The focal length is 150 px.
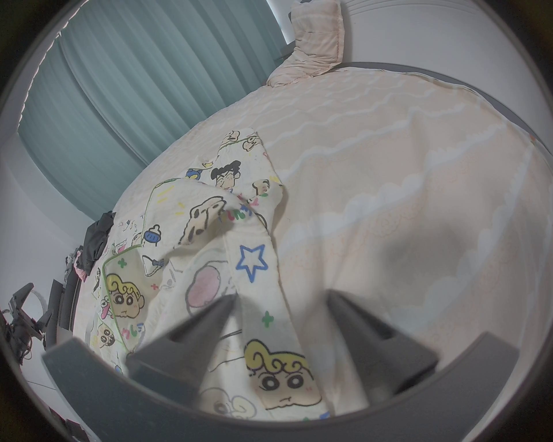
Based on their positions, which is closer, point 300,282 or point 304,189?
point 300,282

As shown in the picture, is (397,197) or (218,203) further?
(218,203)

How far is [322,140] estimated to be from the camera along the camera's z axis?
149 millimetres

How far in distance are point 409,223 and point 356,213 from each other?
0.032 metres

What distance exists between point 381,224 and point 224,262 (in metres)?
0.105

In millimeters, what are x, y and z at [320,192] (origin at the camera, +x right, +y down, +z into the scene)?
(32, -21, 104)

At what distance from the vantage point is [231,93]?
0.999 meters

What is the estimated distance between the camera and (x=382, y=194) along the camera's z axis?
0.080 m

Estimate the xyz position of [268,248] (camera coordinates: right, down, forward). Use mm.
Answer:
(-5, 18, 96)

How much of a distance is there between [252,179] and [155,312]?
15.7 centimetres

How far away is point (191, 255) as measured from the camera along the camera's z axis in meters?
0.106

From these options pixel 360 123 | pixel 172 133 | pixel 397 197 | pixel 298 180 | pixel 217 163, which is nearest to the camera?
pixel 397 197

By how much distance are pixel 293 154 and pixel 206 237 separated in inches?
4.69

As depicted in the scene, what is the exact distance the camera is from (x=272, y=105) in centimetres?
31.7

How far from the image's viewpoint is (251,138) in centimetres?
19.9

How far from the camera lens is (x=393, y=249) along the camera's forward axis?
0.219ft

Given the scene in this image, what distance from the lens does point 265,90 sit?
1.917 ft

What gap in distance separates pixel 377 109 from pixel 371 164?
14.6cm

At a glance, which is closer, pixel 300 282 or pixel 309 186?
pixel 300 282

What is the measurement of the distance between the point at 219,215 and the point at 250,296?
59mm

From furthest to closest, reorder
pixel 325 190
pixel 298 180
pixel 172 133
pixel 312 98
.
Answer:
pixel 172 133, pixel 312 98, pixel 298 180, pixel 325 190

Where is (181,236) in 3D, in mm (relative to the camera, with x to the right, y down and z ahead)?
(-70, 11, 99)

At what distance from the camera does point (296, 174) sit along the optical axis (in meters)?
0.130
